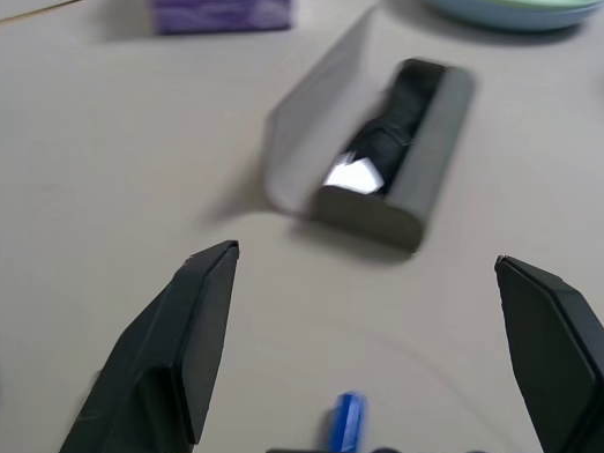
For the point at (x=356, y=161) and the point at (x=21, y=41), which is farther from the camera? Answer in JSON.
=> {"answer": "point at (x=21, y=41)"}
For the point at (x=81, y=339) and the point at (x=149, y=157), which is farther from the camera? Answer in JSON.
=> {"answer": "point at (x=149, y=157)"}
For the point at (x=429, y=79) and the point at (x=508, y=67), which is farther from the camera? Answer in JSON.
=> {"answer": "point at (x=508, y=67)"}
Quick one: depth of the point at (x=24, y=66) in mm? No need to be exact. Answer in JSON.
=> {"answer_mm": 348}
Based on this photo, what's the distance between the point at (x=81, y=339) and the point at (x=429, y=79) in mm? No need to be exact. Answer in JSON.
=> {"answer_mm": 245}
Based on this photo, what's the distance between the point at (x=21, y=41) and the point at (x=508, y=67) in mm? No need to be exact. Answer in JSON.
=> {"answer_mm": 383}
